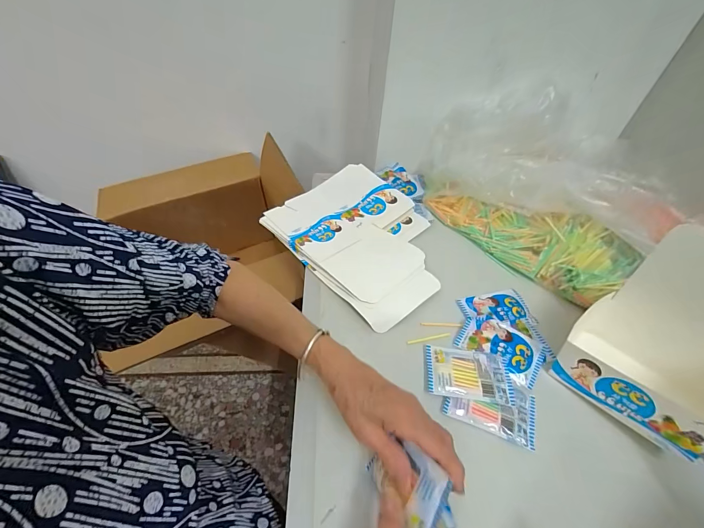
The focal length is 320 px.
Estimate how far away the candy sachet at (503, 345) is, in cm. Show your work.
Opposite edges: (467, 318), (544, 364)
Physical size: about 12.0 cm
Size in pixels = sqrt((544 - 467)^2 + (364 - 318)^2) = 90 px
Depth = focal length * physical size / size in pixels = 320 * 12.0 / 90 = 42.7 cm
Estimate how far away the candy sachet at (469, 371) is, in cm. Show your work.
Opposite edges: (424, 369), (511, 381)
Physical size: about 11.1 cm
Size in pixels = sqrt((511 - 424)^2 + (381 - 369)^2) = 88 px
Depth = focal length * physical size / size in pixels = 320 * 11.1 / 88 = 40.4 cm
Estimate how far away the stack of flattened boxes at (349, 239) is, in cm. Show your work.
Opposite edges: (312, 188), (427, 299)
Physical size: about 27.6 cm
Size in pixels = sqrt((427 - 312)^2 + (299 - 188)^2) = 160 px
Depth = focal length * physical size / size in pixels = 320 * 27.6 / 160 = 55.2 cm
